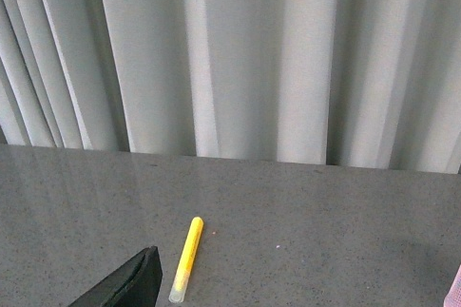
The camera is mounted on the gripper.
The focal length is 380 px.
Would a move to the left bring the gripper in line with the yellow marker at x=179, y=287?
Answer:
yes
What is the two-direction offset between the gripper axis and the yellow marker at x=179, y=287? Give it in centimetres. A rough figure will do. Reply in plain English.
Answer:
To line the gripper up with the yellow marker at x=179, y=287 in its own frame, it should move 11 cm to the left and 23 cm down.
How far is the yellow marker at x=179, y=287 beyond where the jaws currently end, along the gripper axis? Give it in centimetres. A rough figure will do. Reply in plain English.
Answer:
The fingertips would draw level with the yellow marker at x=179, y=287 after a forward move of 22 cm.
